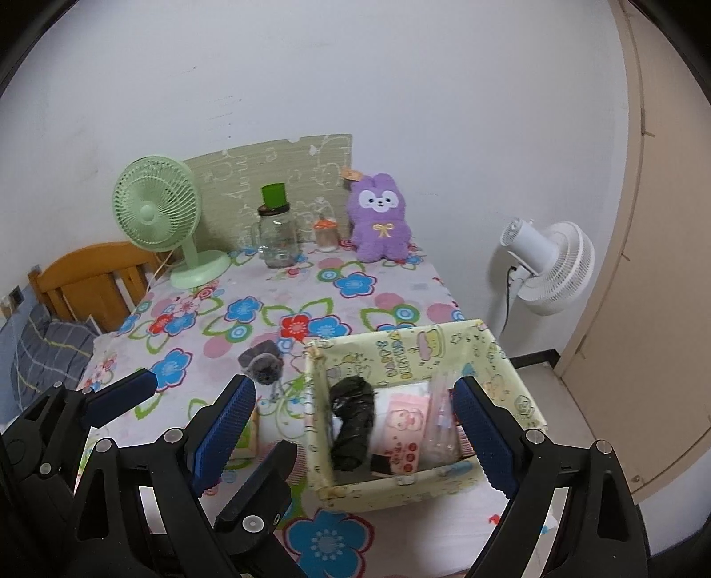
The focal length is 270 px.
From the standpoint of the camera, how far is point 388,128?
22.25 inches

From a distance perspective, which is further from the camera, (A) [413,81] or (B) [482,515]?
(A) [413,81]

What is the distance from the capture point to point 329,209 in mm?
680

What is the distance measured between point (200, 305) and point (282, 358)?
0.837ft

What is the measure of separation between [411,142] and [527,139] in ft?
1.207

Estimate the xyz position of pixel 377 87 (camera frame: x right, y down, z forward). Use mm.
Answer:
(56, -517, 500)

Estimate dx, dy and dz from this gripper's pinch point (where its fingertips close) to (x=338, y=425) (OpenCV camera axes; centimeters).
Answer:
(-1.6, 9.1, 14.1)

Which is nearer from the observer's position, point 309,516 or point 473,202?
point 309,516

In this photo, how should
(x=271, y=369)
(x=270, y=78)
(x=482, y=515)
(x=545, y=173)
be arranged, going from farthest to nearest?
(x=545, y=173), (x=270, y=78), (x=271, y=369), (x=482, y=515)

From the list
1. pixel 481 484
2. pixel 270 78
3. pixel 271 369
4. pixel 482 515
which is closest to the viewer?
pixel 482 515

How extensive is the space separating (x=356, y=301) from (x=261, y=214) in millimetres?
275

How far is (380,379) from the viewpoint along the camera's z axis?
303mm

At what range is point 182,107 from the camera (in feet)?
1.498

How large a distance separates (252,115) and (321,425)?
66.8cm

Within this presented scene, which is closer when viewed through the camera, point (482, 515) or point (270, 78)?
point (482, 515)

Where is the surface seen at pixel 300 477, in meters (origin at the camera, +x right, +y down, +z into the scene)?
(-0.056, 0.181, 0.242)

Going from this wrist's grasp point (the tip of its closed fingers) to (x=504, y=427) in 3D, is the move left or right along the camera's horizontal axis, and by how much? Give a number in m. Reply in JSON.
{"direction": "right", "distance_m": 0.049}

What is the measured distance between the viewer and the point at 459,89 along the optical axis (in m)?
0.498

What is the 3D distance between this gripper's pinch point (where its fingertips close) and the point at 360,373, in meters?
0.169

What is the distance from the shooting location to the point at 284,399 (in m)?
0.327

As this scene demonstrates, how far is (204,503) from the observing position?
0.204 m

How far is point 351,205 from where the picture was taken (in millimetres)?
607

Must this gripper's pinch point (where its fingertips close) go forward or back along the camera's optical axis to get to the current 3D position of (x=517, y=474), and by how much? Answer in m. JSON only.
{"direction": "back", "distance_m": 0.071}

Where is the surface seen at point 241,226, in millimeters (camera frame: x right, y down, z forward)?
(-302, -213, 680)

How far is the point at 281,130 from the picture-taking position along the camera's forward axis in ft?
1.796

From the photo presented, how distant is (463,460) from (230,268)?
63.1cm

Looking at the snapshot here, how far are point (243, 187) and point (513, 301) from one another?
2.653 feet
